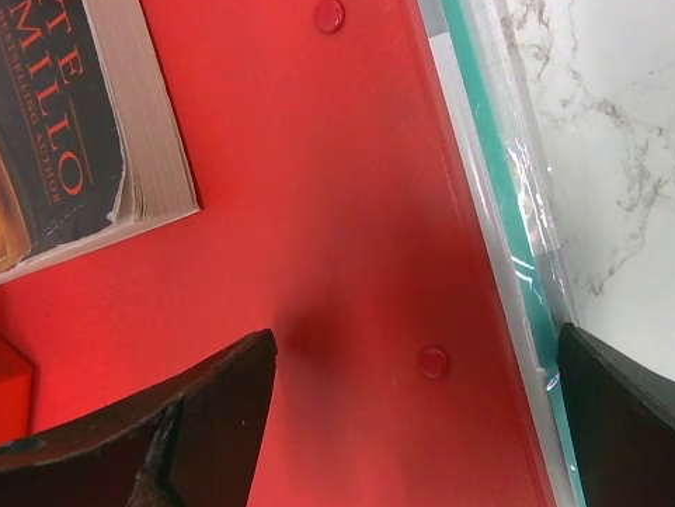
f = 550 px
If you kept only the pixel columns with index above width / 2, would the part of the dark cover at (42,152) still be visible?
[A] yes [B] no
B
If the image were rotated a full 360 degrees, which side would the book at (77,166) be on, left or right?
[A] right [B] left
B
